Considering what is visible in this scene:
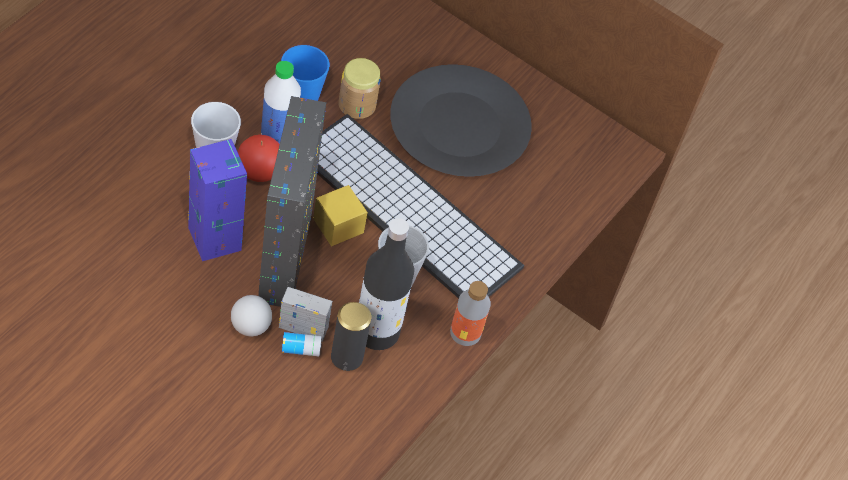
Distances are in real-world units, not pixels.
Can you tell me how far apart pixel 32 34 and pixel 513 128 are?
2.916ft

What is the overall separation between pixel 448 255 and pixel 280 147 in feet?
1.367

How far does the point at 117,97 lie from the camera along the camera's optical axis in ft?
9.493

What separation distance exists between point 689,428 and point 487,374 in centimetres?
43.8

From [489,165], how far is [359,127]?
0.242 metres

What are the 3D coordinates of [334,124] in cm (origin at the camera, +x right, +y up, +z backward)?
(-16.0, 20.6, -290.6)

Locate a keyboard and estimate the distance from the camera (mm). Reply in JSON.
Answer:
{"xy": [415, 203], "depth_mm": 2827}

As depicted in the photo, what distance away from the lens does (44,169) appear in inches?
109.63

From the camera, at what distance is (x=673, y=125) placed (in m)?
2.960

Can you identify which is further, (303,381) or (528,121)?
(528,121)

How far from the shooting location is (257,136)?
2797 millimetres

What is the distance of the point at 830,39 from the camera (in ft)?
13.491

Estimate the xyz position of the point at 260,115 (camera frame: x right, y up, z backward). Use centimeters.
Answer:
(-29.3, 22.3, -291.3)

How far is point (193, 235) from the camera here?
2732mm

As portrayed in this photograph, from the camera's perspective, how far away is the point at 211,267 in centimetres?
271.7

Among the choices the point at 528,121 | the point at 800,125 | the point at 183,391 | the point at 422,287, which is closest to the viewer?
the point at 183,391

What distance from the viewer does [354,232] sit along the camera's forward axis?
2.777m

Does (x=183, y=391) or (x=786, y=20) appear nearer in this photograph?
(x=183, y=391)
